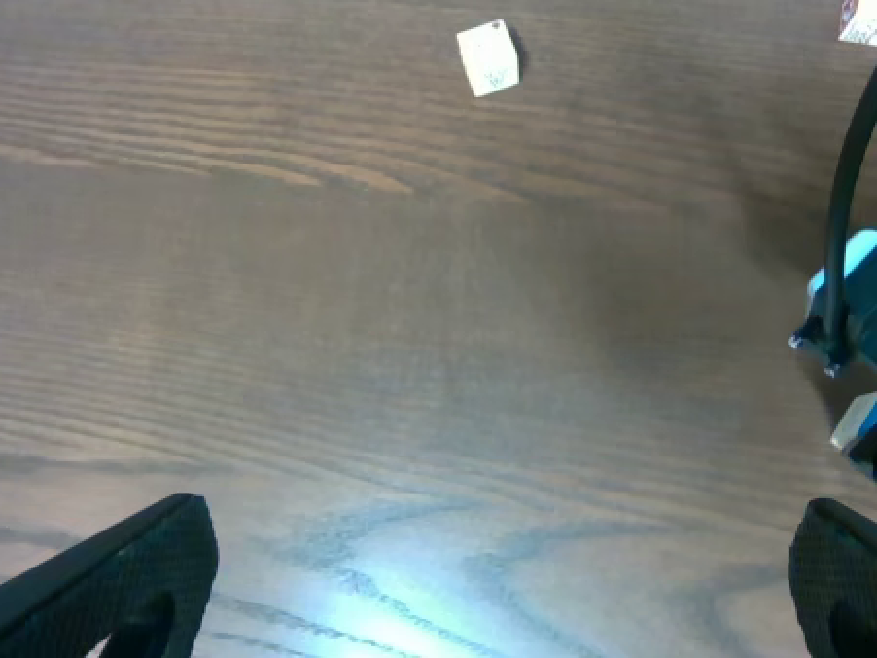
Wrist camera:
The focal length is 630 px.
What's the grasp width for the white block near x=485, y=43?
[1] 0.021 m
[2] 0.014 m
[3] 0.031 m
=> 3
